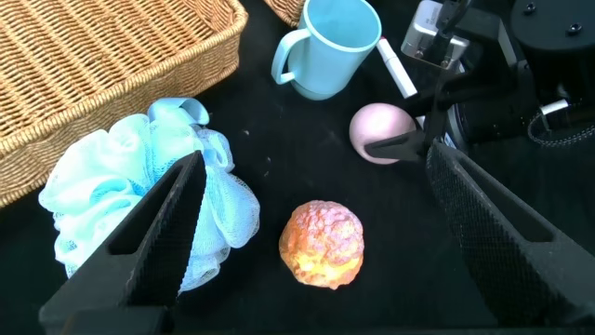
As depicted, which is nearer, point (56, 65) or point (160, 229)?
point (160, 229)

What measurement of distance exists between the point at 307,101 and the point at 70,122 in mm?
228

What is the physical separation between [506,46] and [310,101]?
0.192 meters

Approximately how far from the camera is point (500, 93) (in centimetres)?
22.7

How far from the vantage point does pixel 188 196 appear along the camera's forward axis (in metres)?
0.103

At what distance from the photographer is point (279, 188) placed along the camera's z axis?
0.995 ft

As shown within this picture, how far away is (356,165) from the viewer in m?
0.334

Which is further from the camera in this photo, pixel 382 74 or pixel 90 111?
pixel 382 74

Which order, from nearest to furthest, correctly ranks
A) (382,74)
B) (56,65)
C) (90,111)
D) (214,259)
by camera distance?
(214,259), (90,111), (56,65), (382,74)

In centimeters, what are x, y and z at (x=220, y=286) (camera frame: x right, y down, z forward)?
(-6.1, 10.4, 26.0)

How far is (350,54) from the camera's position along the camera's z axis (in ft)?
0.901

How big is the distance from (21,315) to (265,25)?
1.203ft

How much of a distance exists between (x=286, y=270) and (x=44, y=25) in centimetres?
33.8

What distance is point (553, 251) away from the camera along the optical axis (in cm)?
7.4

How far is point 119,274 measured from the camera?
6.8cm

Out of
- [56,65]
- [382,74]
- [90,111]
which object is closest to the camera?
[90,111]

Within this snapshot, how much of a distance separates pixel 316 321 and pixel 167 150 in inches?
7.65

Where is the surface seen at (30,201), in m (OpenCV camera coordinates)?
(-0.216, 0.029, 0.245)

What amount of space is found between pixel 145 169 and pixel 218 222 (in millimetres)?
56

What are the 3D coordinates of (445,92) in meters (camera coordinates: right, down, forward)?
(0.133, -0.064, 0.258)

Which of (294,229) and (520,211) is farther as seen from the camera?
(294,229)

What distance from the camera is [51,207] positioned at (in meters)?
0.167

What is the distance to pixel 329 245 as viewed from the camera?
24.2 cm
